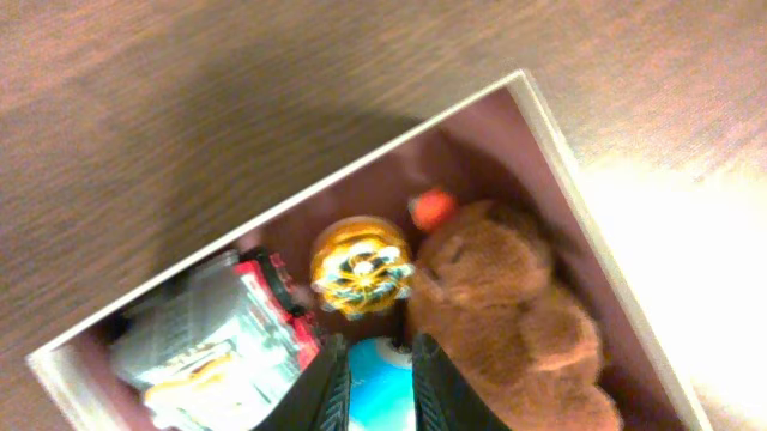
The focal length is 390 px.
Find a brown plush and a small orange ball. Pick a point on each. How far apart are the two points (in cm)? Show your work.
Brown plush: pixel (507, 321), depth ~ 16.1 cm
Small orange ball: pixel (433, 207), depth ~ 19.5 cm
Gap in the image plane ~ 5.5 cm
Depth gap = 19.5 - 16.1 = 3.4 cm
Straight-line distance = sqrt(gap in the image plane**2 + depth gap**2) = sqrt(5.5**2 + 3.4**2) = 6.5 cm
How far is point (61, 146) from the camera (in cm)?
19.9
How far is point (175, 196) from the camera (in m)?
0.21
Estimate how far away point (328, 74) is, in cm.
22.6
